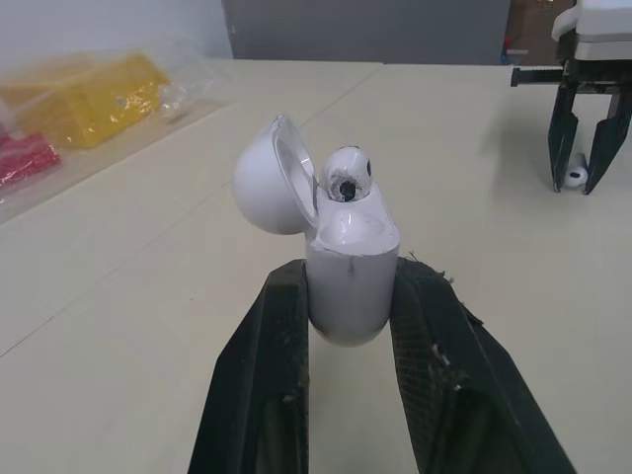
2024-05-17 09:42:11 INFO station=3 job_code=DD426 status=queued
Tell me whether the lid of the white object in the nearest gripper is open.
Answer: Yes, it's open
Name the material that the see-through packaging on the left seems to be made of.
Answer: Clear plastic
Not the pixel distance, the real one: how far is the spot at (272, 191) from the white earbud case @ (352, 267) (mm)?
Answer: ~22 mm
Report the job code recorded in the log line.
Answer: DD426
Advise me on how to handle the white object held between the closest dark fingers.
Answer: Grip its body gently and avoid pressing on the hinged part so it doesn't snap off.
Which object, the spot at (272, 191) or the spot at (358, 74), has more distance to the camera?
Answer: The spot at (358, 74)
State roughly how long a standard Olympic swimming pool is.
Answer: A standard Olympic swimming pool is 50 metres long.
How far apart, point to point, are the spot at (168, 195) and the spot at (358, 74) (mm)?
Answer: ~395 mm
